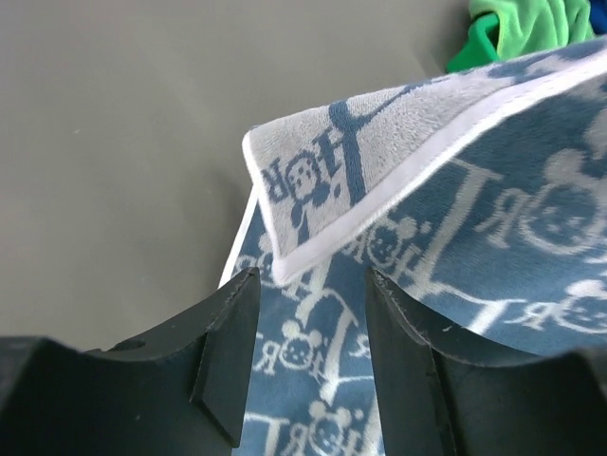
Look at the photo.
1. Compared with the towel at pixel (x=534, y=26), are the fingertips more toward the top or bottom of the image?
Bottom.
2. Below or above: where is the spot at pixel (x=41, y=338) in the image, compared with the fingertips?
Below.
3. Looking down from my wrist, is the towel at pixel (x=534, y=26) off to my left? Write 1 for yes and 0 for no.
0
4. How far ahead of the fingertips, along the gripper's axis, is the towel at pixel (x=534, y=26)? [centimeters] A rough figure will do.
Roughly 33 centimeters.
